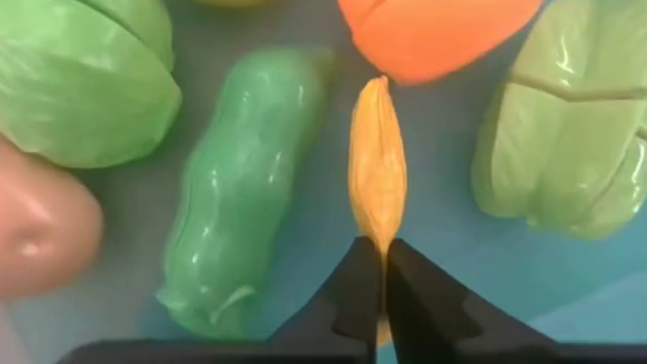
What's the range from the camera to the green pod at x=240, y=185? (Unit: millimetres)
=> 102 millimetres
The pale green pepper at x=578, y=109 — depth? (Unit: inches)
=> 4.1 inches
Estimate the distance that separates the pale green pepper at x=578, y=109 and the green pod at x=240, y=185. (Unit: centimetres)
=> 9.0 centimetres
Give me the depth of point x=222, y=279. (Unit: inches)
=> 4.1 inches
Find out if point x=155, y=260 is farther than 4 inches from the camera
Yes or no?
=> Yes
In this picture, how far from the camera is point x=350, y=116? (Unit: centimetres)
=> 13.6 centimetres
